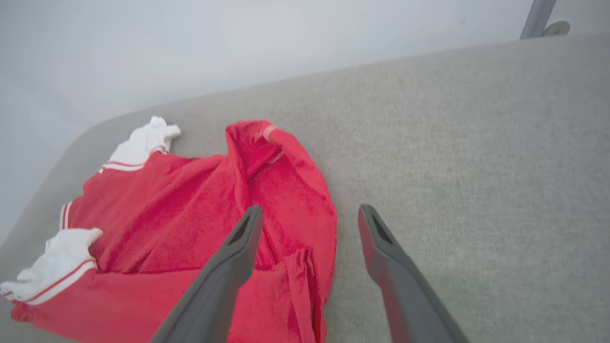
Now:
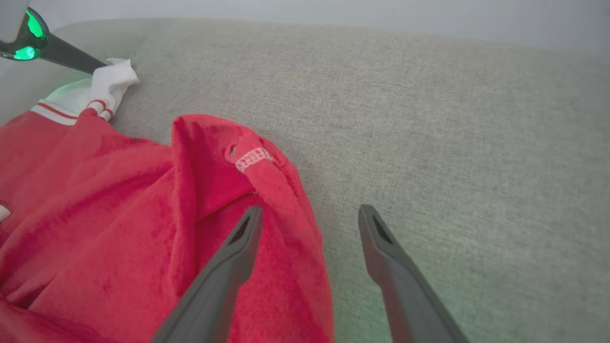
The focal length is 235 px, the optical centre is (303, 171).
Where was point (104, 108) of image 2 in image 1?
[164, 150]
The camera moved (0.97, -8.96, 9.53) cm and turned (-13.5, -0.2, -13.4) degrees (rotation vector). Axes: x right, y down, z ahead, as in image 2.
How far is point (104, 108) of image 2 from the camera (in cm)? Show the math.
Same point in image 1: (164, 150)
Lens distortion: too large to triangulate
Estimated depth ≈ 20.7 cm
